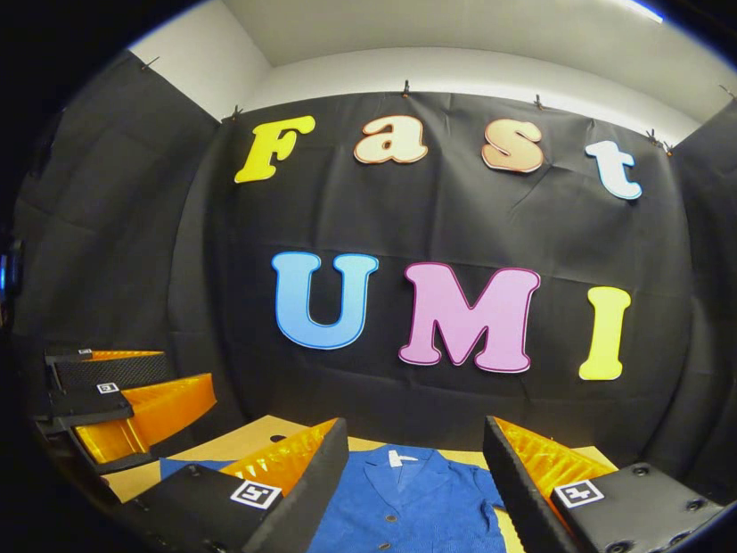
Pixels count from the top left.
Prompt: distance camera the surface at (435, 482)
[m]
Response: 0.501m, roughly.

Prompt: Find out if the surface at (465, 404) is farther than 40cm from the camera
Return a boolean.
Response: true

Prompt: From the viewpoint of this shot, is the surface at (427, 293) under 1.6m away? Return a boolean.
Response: true

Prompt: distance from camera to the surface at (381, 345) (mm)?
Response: It's about 745mm away.

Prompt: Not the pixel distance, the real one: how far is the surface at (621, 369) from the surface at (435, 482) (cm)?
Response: About 64.6cm, straight-line.

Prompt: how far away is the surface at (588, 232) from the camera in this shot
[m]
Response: 0.632m, roughly.

